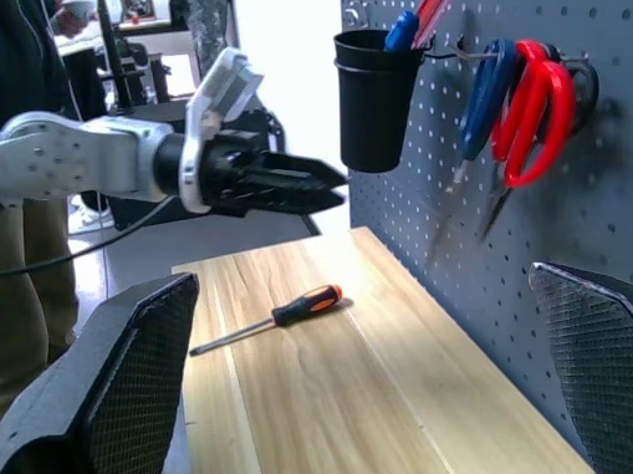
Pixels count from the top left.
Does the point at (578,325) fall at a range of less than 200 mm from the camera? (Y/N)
Y
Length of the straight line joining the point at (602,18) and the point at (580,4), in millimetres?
It's about 20 mm.
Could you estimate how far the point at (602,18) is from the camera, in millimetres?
282 mm.
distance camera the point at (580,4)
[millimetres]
Its depth is about 295 mm.
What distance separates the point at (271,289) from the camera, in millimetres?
Approximately 626 mm.
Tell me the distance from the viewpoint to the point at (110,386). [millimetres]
I'd say 63 mm.
